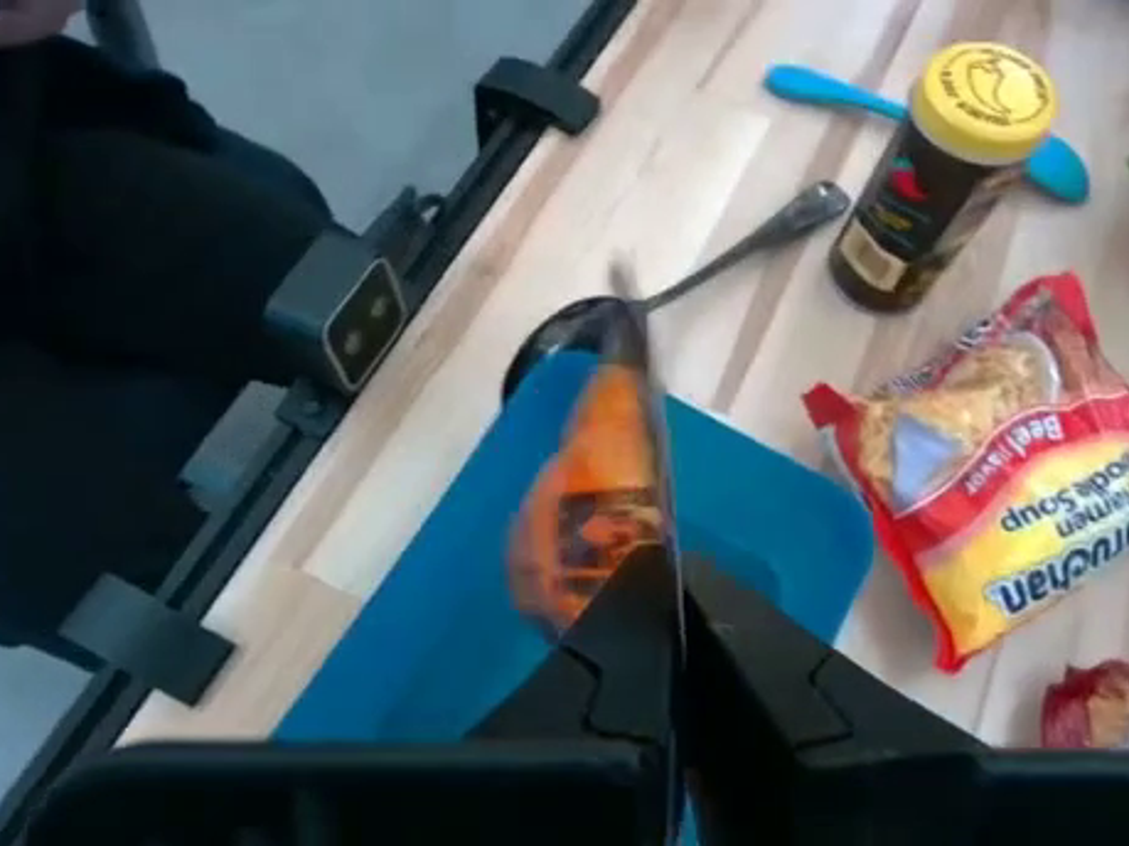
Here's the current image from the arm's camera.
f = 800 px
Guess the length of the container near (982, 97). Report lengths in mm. The real-world length of the container near (982, 97) comes to approximately 114 mm.
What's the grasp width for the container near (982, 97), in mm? For the container near (982, 97), the width is 47 mm.
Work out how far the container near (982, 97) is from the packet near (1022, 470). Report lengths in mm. Going straight from the container near (982, 97) to the packet near (1022, 470) covers 134 mm.
